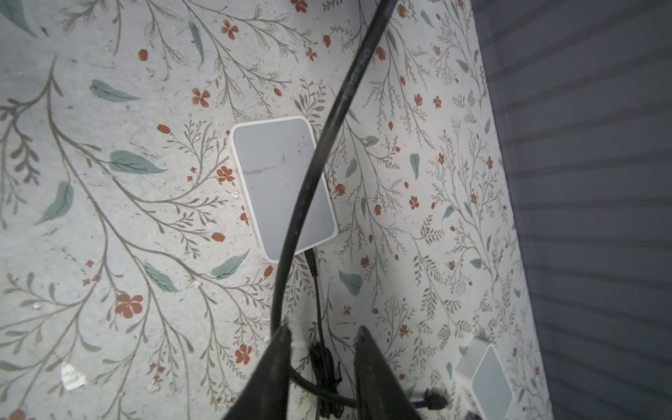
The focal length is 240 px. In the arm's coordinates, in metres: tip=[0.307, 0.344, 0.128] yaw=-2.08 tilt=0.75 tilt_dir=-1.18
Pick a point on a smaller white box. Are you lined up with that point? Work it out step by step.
Smaller white box: at (481, 379)
Going straight down, the gripper lands at: (249, 283)
Error right in the image ≈ 0.297 m
Error up in the image ≈ -0.144 m
Image right, in the arm's axes = (cos(yaw), sin(yaw)) = (cos(-2.08), sin(-2.08)) = (-0.487, -0.873)
Image up, in the arm's axes = (-sin(yaw), cos(yaw)) = (0.873, -0.487)
Move = error right · image right + error up · image up = 0.297 · (-0.487, -0.873) + (-0.144) · (0.873, -0.487) = (-0.270, -0.189) m
Goal = tip + move = (0.307, 0.344) + (-0.270, -0.189) = (0.037, 0.155) m
Length of the move = √((-0.270)² + (-0.189)²) = 0.330 m
Lined up (within 0.02 m)? 0.330 ≥ 0.02, so no
